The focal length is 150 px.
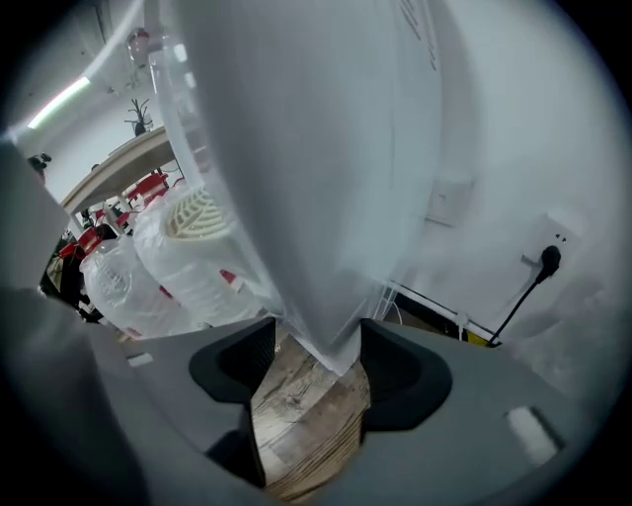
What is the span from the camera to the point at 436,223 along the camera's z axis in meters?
0.235

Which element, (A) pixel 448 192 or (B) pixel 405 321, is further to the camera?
(B) pixel 405 321

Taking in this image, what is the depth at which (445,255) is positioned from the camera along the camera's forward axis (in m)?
0.249

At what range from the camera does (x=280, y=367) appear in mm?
365

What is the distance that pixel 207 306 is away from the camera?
36.5 centimetres

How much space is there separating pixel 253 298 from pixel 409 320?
497mm

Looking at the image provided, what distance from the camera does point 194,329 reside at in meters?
0.413

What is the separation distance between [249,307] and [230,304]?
69mm

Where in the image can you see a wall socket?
(562, 230)

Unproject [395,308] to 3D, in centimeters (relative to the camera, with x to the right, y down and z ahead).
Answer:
(25.2, 18.6, 42.4)

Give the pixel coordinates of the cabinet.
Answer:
[316, 149]

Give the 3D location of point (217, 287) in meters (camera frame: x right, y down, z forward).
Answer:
(-0.266, 0.100, 0.355)

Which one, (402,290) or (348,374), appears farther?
(402,290)

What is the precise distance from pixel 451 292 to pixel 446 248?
116 mm

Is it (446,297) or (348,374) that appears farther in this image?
(348,374)

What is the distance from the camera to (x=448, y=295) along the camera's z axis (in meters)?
0.279

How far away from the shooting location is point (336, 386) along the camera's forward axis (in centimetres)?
31.0

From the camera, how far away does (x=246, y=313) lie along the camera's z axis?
459 mm

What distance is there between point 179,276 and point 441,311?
66.9cm
